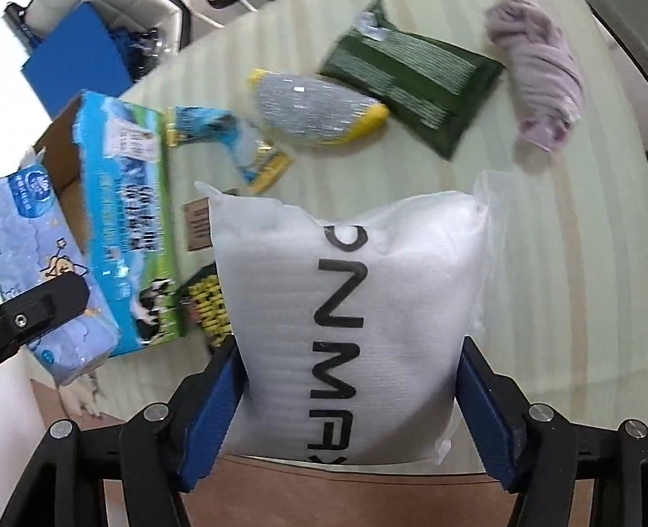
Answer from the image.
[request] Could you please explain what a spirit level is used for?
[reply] A spirit level is used to check whether a surface is perfectly horizontal or vertical.
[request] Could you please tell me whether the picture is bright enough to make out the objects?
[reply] Yes, the picture is bright enough to make out the objects clearly.
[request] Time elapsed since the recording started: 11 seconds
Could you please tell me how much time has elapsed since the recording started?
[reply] 11 seconds
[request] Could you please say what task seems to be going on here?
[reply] Grasping a white pouch
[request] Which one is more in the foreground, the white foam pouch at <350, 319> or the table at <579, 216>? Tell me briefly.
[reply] Going with the white foam pouch.
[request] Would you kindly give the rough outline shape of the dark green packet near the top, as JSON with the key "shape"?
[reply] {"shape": "rectangular"}
